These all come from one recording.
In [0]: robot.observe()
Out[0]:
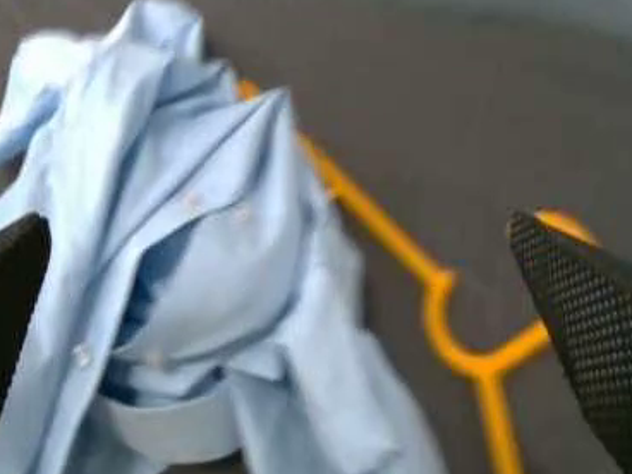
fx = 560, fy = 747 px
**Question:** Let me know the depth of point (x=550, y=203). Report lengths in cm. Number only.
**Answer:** 44

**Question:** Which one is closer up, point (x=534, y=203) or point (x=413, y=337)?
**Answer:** point (x=413, y=337)

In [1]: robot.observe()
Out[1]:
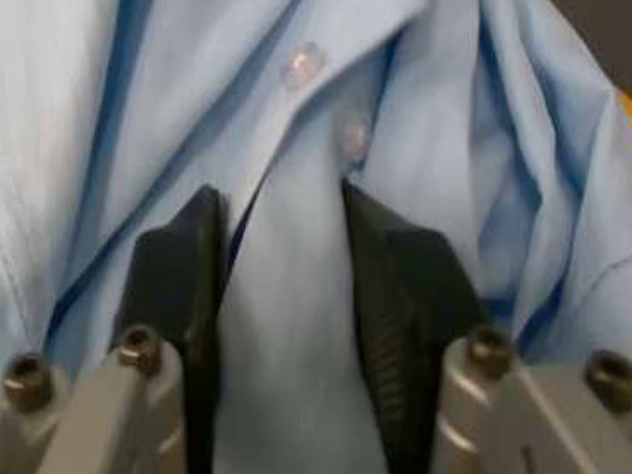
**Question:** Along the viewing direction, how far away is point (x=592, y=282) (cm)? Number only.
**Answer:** 15

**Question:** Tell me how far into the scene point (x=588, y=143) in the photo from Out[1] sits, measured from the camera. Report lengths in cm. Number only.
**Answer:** 16

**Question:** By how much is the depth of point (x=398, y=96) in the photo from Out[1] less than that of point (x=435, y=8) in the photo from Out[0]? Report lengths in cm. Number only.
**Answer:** 40

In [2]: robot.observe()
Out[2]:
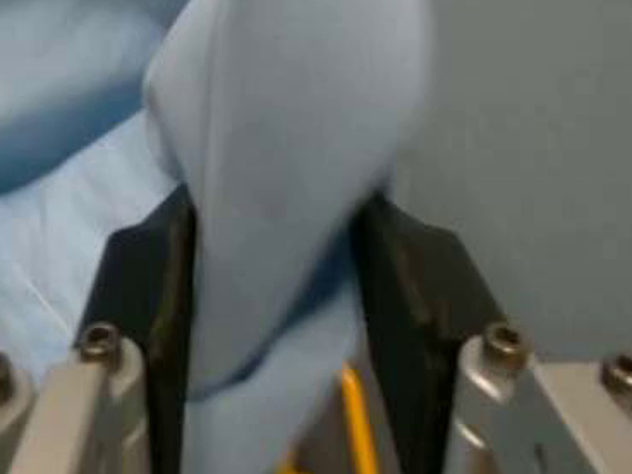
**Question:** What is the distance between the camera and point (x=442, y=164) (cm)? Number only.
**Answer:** 46

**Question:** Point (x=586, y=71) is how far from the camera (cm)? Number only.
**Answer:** 38

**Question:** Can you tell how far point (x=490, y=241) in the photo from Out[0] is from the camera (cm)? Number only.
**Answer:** 42

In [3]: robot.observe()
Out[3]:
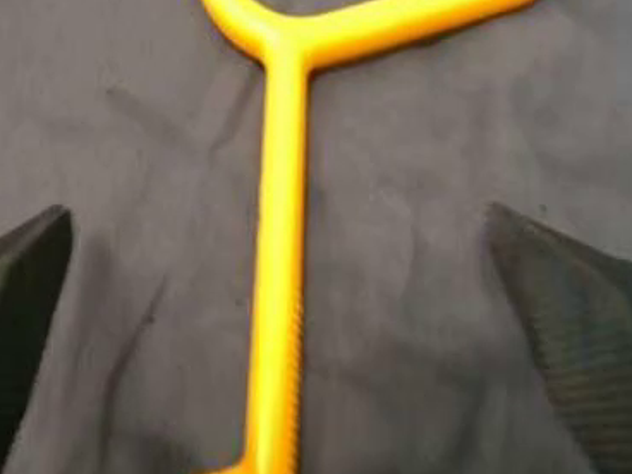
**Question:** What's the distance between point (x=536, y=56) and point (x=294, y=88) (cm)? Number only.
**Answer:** 7

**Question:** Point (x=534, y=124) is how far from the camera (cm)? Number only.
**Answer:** 17

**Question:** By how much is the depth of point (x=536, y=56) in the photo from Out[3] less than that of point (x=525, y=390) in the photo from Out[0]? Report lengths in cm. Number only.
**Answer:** 19

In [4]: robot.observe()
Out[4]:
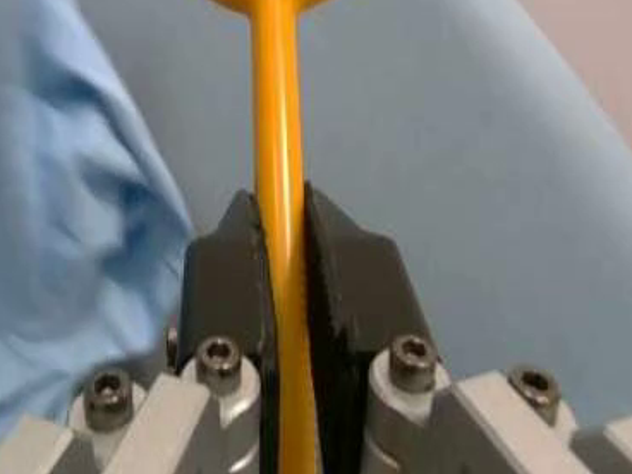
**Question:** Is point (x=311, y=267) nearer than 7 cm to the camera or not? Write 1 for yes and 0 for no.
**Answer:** 0

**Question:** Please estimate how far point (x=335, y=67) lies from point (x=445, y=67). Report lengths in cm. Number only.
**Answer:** 11

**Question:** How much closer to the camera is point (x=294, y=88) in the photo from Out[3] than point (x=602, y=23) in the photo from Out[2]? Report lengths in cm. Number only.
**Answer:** 22

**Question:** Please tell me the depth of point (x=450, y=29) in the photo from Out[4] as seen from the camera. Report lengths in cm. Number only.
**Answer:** 57

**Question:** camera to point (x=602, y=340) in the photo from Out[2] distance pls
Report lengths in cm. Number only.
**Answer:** 41

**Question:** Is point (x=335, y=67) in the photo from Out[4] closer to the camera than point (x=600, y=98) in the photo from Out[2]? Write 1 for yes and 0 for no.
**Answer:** 0

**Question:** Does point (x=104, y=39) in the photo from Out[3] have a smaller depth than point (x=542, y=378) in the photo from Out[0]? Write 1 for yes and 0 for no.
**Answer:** 1

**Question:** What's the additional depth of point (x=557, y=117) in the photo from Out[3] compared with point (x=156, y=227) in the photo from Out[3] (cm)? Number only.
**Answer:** 2

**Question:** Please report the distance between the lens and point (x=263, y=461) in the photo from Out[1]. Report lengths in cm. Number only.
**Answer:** 12

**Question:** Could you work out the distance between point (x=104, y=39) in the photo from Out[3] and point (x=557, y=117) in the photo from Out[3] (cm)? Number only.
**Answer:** 13

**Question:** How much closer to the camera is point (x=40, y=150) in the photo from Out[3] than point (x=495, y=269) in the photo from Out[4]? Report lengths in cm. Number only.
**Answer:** 43

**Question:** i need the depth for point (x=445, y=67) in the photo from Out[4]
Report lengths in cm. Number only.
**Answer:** 57

